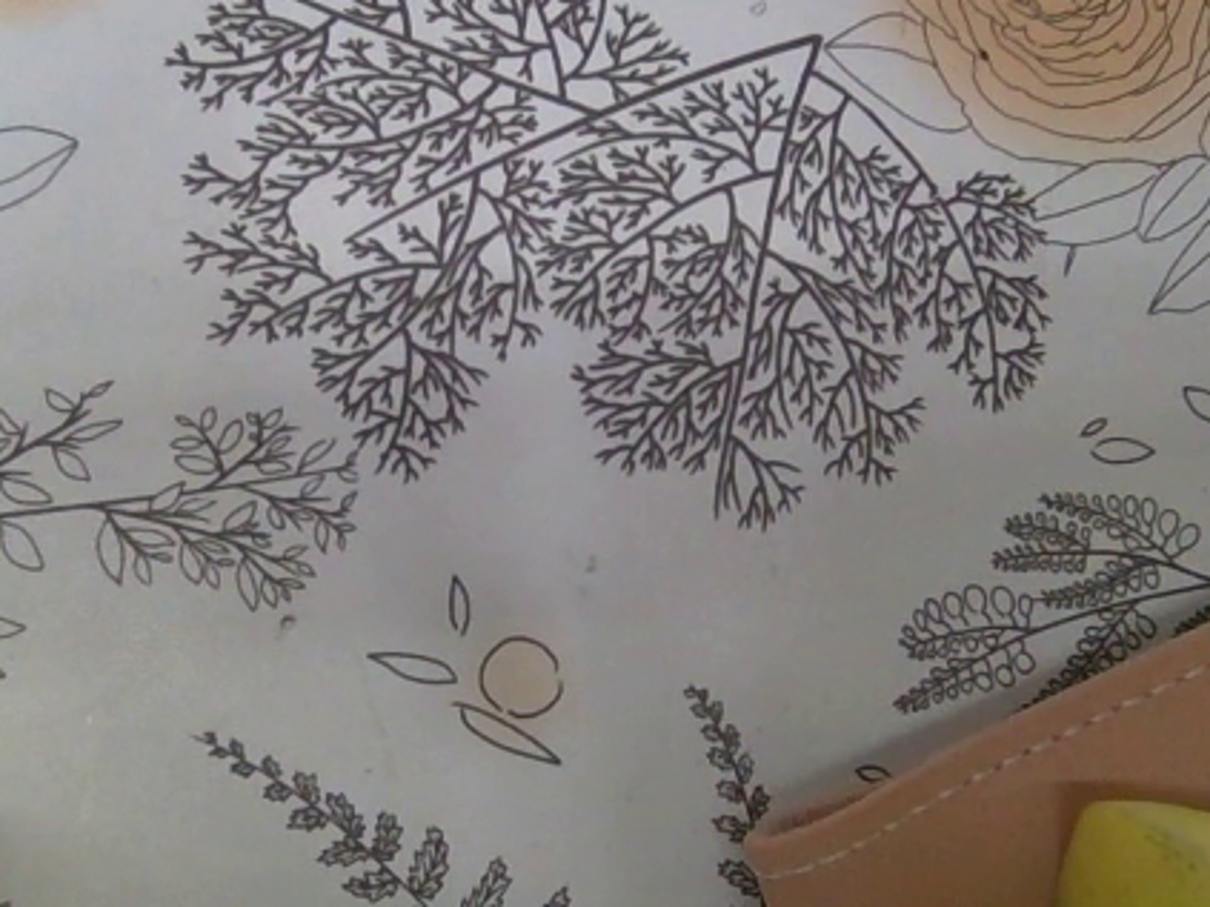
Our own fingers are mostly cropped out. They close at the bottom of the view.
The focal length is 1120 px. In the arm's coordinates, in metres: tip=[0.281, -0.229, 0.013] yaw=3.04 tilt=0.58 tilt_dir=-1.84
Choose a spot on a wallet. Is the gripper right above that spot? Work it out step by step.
Wallet: at (911, 891)
Spot straight below the gripper: (505, 857)
Gap right in the image ≈ 0.033 m
Gap up in the image ≈ -0.003 m
Image right, in the arm's axes = (cos(yaw), sin(yaw)) = (cos(3.04), sin(3.04)) = (-0.995, 0.101)
Image up, in the arm's axes = (-sin(yaw), cos(yaw)) = (-0.101, -0.995)
Move = gap right × image right + gap up × image up = 0.033 × (-0.995, 0.101) + (-0.003) × (-0.101, -0.995) = (-0.033, 0.006) m
Goal = tip + move = (0.281, -0.229) + (-0.033, 0.006) = (0.248, -0.223) m
Length of the move = √((-0.033)² + 0.006²) = 0.034 m
Lined up (within 0.02 m)? 0.034 ≥ 0.02, so no
